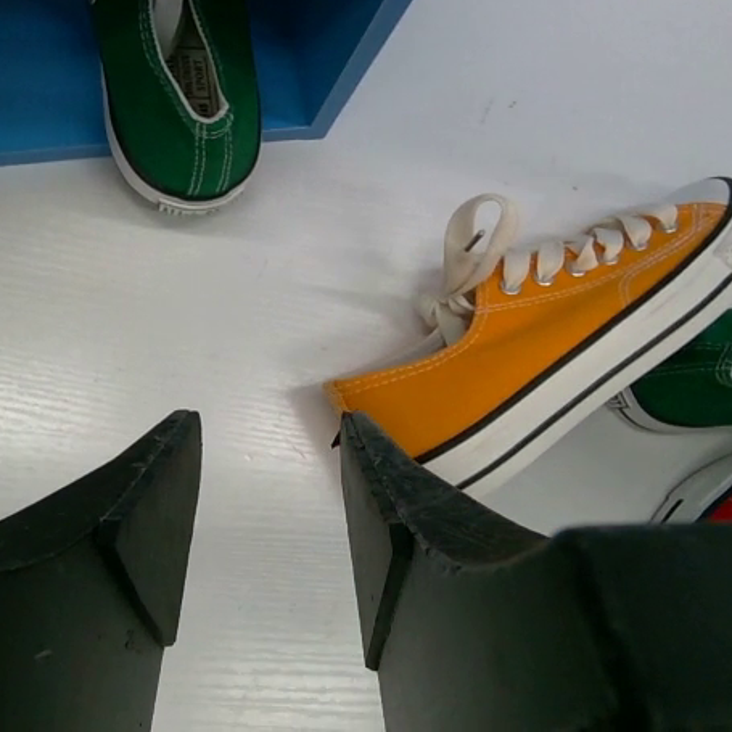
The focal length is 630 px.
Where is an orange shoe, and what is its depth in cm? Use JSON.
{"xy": [549, 328], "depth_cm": 27.1}
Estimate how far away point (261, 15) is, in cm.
31.5
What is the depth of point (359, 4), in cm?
24.3
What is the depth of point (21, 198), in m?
0.285
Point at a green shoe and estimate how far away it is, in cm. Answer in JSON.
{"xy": [184, 111], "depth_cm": 22.4}
